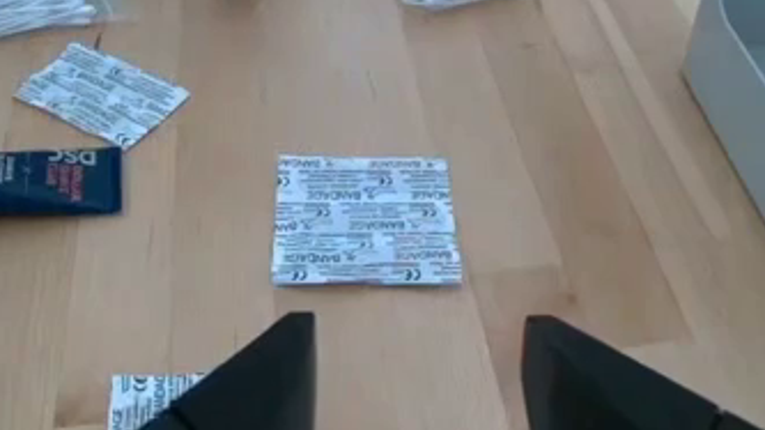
Are the gripper fingertips closer than 50 centimeters to the small dark tube seen at [21, 180]? True or false?
Answer: True
